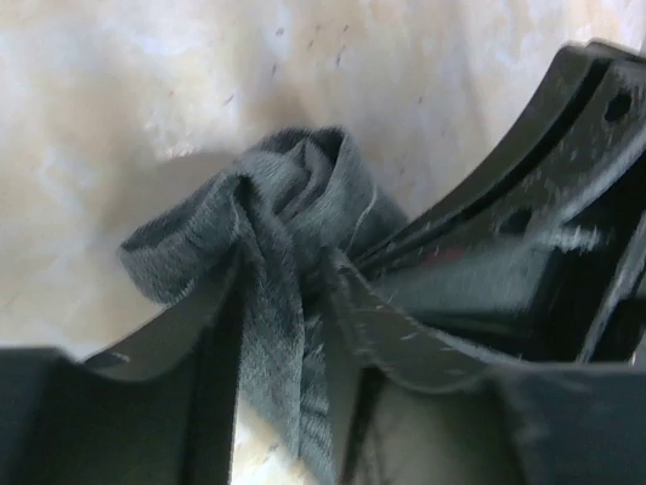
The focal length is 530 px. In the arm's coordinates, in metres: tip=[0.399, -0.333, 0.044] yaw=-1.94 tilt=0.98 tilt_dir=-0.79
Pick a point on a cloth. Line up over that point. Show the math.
Cloth: at (298, 202)
Spot straight below the gripper: (283, 261)
Error right in the image ≈ 0.007 m
Error up in the image ≈ 0.016 m
Image right, in the arm's axes = (cos(yaw), sin(yaw)) = (cos(-1.94), sin(-1.94)) = (-0.361, -0.933)
Image up, in the arm's axes = (-sin(yaw), cos(yaw)) = (0.933, -0.361)
Move = error right × image right + error up × image up = 0.007 × (-0.361, -0.933) + 0.016 × (0.933, -0.361) = (0.012, -0.012) m
Target = tip + move = (0.399, -0.333) + (0.012, -0.012) = (0.411, -0.345) m
Length of the move = √(0.012² + (-0.012)²) = 0.017 m
Already lined up (within 0.02 m)? 0.017 < 0.02, so yes
